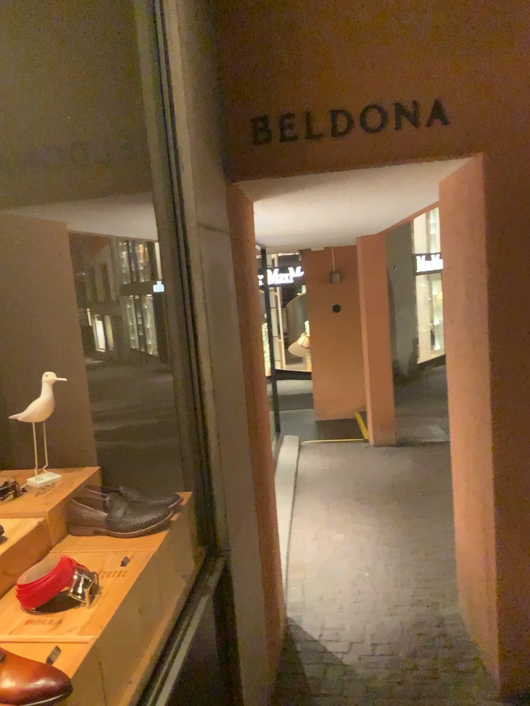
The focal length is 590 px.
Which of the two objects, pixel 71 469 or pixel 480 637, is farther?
pixel 480 637

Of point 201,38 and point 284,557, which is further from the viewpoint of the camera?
point 284,557

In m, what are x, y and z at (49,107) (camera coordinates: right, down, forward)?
(-0.62, -0.68, 1.69)

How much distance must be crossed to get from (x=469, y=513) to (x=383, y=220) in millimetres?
2644

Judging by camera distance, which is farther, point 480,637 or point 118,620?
point 480,637

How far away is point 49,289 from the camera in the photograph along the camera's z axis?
1763 millimetres

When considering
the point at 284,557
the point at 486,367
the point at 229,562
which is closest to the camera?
the point at 229,562

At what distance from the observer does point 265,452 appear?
2.69 m

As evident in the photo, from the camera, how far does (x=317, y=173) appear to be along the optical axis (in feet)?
7.23

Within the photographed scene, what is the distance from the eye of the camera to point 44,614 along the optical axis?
1.17 m

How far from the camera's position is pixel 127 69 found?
1.65 m

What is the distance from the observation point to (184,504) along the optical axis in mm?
1723

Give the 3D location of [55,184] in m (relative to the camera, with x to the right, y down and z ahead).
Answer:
(-0.61, -0.47, 1.72)

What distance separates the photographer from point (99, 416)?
5.89ft

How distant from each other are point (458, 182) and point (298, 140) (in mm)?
655

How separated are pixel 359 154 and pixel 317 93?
0.26 m

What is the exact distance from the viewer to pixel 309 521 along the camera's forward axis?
4496 millimetres

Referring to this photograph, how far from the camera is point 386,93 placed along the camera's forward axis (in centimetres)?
210

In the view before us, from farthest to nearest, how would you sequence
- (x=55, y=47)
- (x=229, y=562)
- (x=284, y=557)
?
(x=284, y=557) > (x=229, y=562) > (x=55, y=47)

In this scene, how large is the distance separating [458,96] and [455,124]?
0.31ft

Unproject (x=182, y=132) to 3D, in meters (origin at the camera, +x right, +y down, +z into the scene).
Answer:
(-0.23, -0.60, 1.66)

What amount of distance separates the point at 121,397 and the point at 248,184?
967 millimetres

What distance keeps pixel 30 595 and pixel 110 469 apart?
63cm
